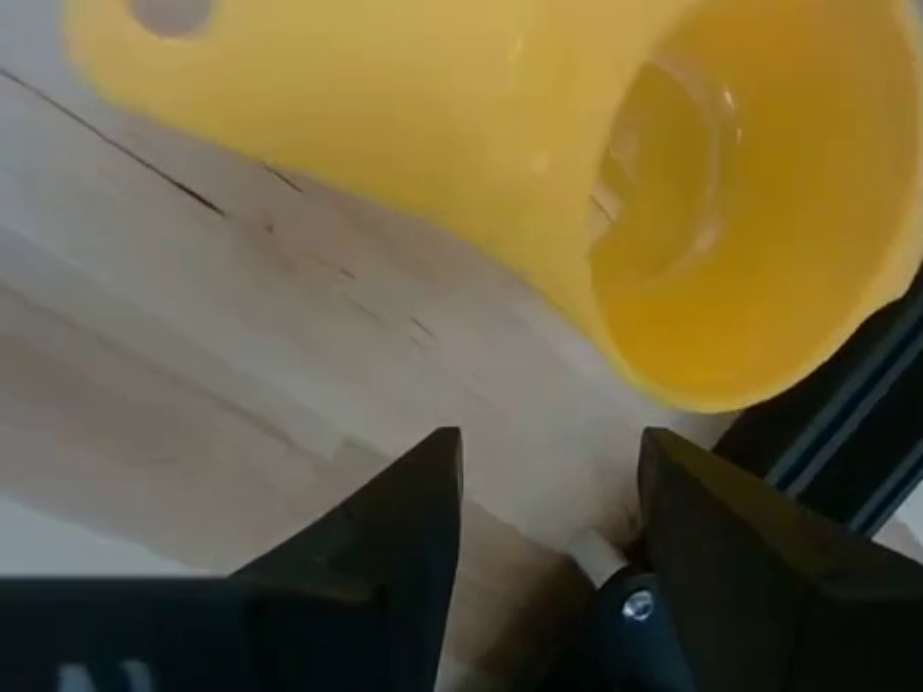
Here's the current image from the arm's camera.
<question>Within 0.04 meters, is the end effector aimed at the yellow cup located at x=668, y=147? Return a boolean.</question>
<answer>False</answer>
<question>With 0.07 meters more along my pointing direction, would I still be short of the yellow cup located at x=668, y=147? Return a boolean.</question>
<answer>False</answer>
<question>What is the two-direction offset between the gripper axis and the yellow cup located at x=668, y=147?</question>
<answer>Right by 0.029 meters, up by 0.048 meters</answer>
